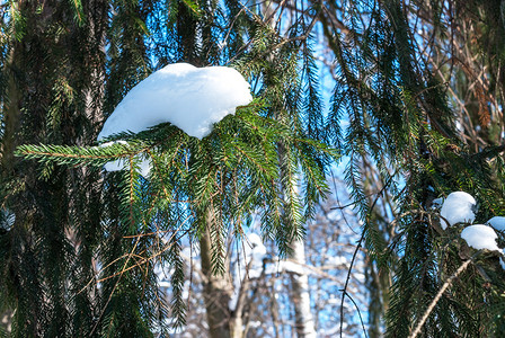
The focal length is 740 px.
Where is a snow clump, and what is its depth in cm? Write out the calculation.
Position in the image: (180, 100)
Opposite edges: (105, 122), (248, 85)
Apparent span = sqrt((248 - 105)^2 + (122 - 85)^2) = 148 px
Physical span: about 29.0 cm
Depth = focal length * physical span / apparent span = 740 * 29.0 / 148 = 145.0 cm
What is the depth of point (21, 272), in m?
1.855
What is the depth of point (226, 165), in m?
1.390
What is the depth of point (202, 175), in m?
1.437
